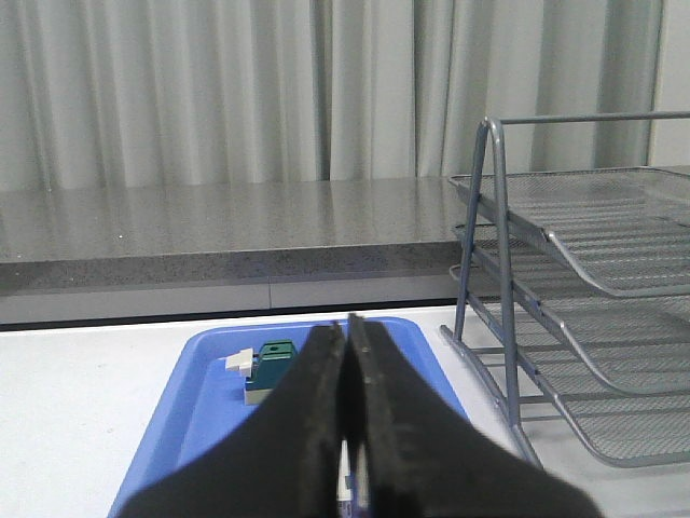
Q: How far is the spot at (x=510, y=36) from me, looking through this camera?
A: approx. 1.24 meters
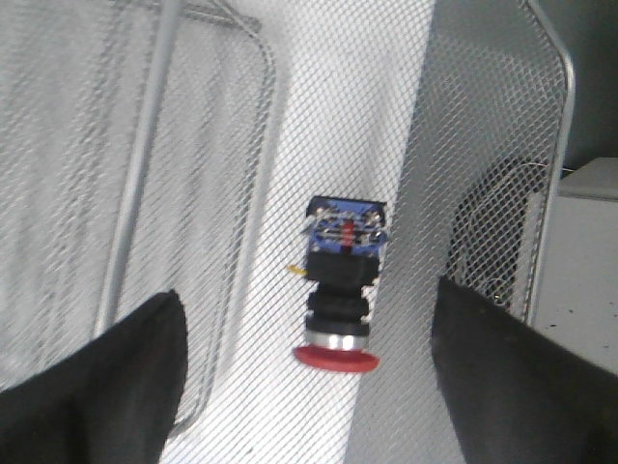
Q: How far is the spot at (x=235, y=313) from me, looking through this camera?
A: approx. 0.32 meters
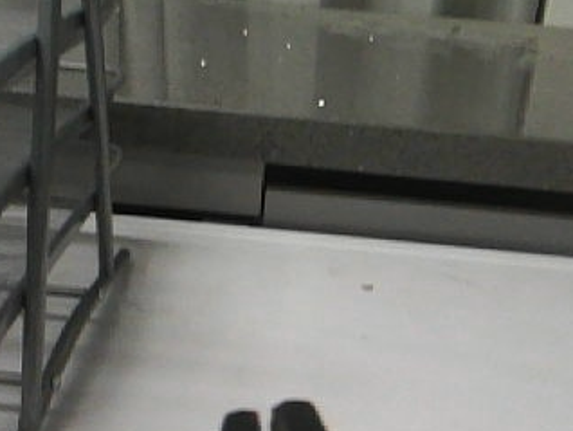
Q: How far is the spot at (x=444, y=307) from me, looking through this camera?
A: approx. 0.61 meters
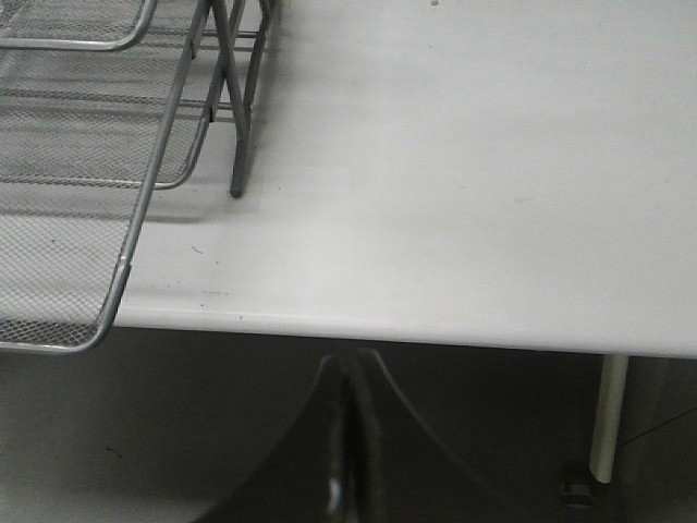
Q: How far is the spot at (x=145, y=485) from me, looking through this camera?
A: approx. 1.03 meters
